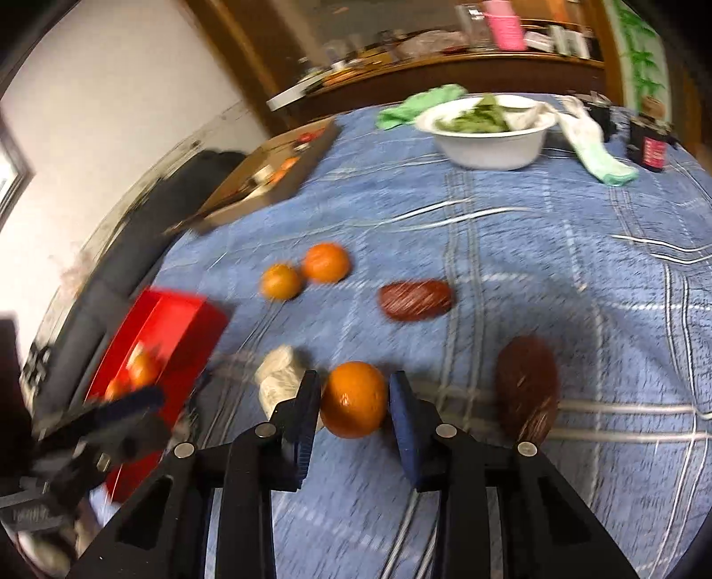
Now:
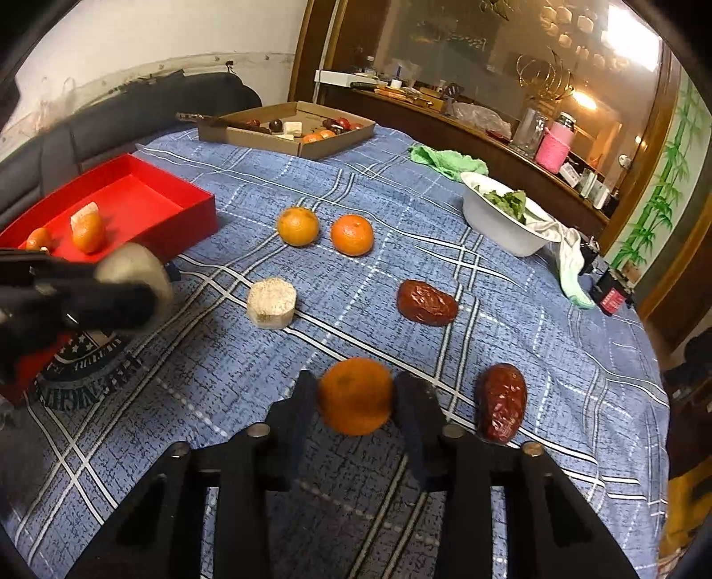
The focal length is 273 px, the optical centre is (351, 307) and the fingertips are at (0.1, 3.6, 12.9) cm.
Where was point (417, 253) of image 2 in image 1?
[401, 238]
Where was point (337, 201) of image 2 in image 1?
[317, 228]
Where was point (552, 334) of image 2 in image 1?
[590, 249]
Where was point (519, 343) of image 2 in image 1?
[543, 289]
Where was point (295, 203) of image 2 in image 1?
[277, 257]
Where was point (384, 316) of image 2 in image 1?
[377, 334]
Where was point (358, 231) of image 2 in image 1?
[323, 260]
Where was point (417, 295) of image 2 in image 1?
[393, 301]
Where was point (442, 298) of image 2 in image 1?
[424, 287]
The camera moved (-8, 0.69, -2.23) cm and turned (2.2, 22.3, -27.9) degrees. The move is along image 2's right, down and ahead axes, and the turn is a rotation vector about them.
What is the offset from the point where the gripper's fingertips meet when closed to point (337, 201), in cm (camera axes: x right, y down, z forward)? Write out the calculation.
Same point in image 1: (317, 228)
Lens distortion: small
With the camera's turn undone = (317, 228) rotated by (-2.2, -22.3, 27.9) degrees = (249, 197)
Shift in x = 249 - 337 = -88 px
Pixels from centre = 249 - 351 = -102 px
Depth = (focal length * move right - pixels from centre * move ahead) / shift = (273 * (-8) - (-102) * (-2.23)) / (-88) = (-2184 - 227.46) / (-88) = -2411.46 / (-88) = 27.4 cm
Right of the camera: about -1.5 cm
Down from the camera: about -11.2 cm
From the fingertips = (right, down, depth) - fingertips = (-1.5, -11.2, 27.4) - (0.1, 3.6, 12.9) = (-1.6, -14.8, 14.5) cm
Between the fingers? no
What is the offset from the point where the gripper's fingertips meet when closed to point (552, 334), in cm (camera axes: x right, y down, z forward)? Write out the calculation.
Same point in image 1: (590, 249)
Lens distortion: noticeable, but triangulation still works here
With the camera's turn undone = (590, 249) rotated by (-2.2, -22.3, 27.9) degrees = (444, 342)
Shift in x = 444 - 552 = -108 px
Pixels from centre = 444 - 351 = 93 px
Depth = (focal length * move right - pixels from centre * move ahead) / shift = (273 * (-8) - 93 * (-2.23)) / (-108) = (-2184 - (-207.39)) / (-108) = -1976.61 / (-108) = 18.3 cm
Right of the camera: about 16.8 cm
Down from the camera: about 2.2 cm
From the fingertips = (right, down, depth) - fingertips = (16.8, 2.2, 18.3) - (0.1, 3.6, 12.9) = (16.7, -1.4, 5.4) cm
Between the fingers? no
